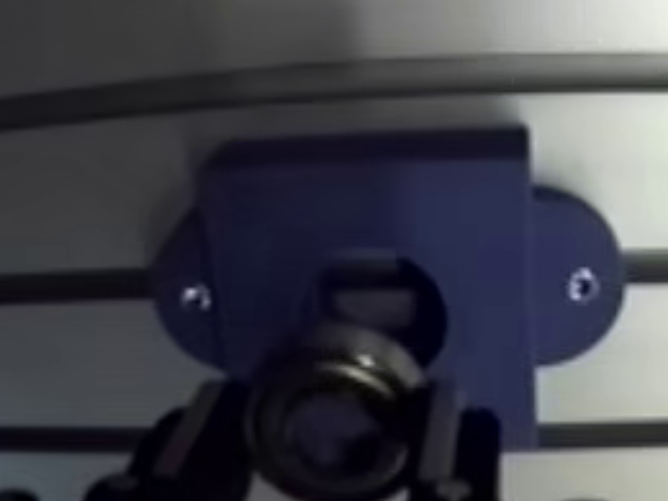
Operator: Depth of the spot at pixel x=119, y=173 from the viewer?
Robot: 25.2 cm.
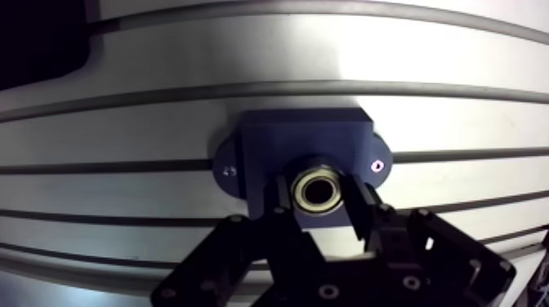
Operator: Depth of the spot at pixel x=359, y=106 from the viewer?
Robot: 19.0 cm.
